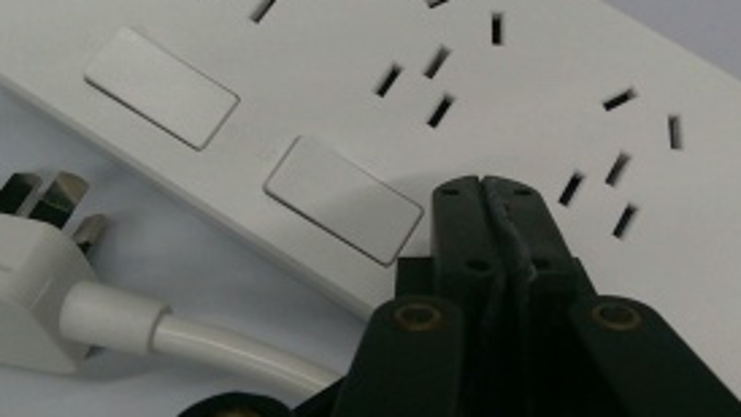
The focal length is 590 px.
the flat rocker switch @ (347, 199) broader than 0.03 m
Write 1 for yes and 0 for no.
0
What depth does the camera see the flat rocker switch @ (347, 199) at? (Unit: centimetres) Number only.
11.5
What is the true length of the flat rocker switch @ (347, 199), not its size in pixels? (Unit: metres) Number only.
0.029
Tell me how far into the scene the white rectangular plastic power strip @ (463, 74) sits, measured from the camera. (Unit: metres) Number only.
0.123
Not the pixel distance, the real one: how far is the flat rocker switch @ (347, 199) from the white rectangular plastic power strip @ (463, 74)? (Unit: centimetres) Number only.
3.6
